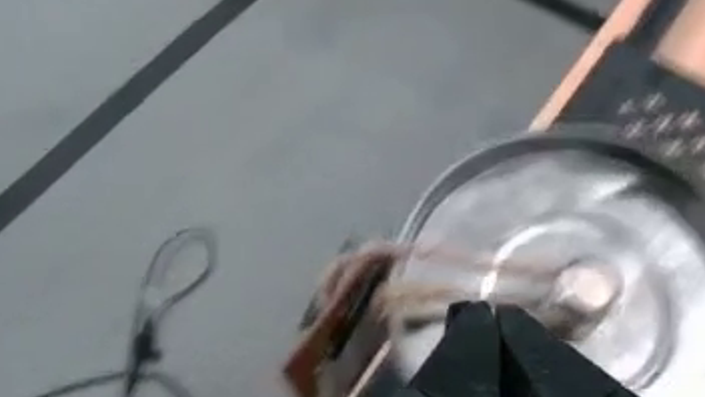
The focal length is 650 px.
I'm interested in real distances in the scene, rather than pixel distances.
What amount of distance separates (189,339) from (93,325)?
0.189 m

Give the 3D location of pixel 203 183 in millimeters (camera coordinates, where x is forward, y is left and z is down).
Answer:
(1444, 313, -30)

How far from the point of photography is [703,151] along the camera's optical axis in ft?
0.771

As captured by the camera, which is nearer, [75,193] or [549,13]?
[75,193]

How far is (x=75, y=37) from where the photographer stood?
5.560 ft

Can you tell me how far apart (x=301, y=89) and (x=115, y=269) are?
569 mm

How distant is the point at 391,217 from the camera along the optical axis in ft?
4.469

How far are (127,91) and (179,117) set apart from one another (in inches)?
5.99

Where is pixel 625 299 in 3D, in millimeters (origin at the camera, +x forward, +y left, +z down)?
(128, -57, 21)

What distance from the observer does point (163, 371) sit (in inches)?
48.81

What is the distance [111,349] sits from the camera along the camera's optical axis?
4.163 ft

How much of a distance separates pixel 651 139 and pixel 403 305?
15.8cm

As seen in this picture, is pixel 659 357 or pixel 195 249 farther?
pixel 195 249

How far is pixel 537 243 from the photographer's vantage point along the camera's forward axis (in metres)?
0.134

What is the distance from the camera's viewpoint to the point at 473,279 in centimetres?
13.3

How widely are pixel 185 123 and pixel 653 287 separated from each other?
1.479 metres

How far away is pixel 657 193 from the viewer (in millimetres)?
141

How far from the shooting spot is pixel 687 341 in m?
0.125

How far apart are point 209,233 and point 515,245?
128.9cm

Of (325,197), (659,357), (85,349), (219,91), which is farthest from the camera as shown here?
(219,91)

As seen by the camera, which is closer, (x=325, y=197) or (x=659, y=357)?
(x=659, y=357)

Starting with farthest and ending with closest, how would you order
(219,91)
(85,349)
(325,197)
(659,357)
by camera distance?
(219,91) > (325,197) > (85,349) > (659,357)

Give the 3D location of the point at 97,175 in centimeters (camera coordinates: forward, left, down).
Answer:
(147.8, 54.2, -4.7)
